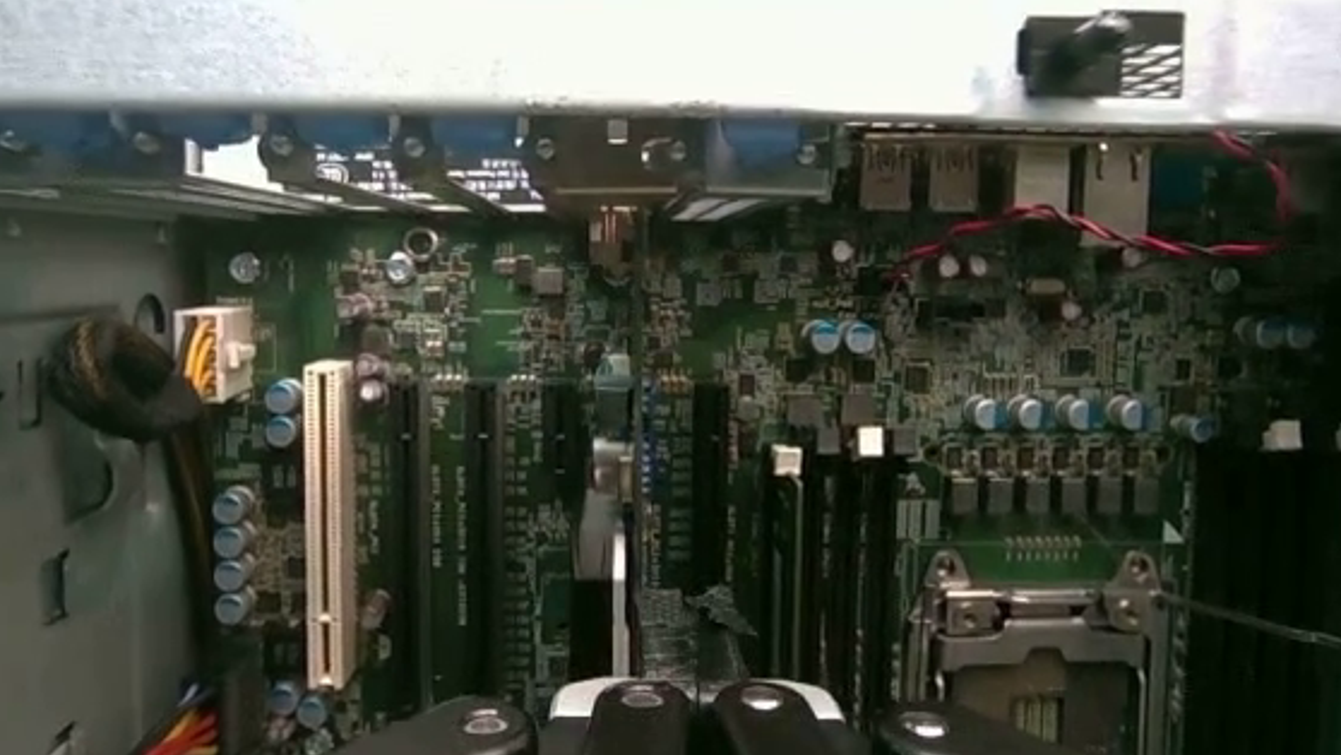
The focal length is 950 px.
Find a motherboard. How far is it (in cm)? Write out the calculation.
Location: (907, 412)
Opposite edges: (217, 436), (1192, 461)
Size in pixels = sqrt((1192 - 217)^2 + (461 - 436)^2) = 975 px
Real size ≈ 27.2 cm
Depth = focal length * real size / size in pixels = 950 * 27.2 / 975 = 26.5 cm
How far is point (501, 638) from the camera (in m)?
0.26
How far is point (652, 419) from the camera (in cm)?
26.0
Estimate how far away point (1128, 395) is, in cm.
26.4
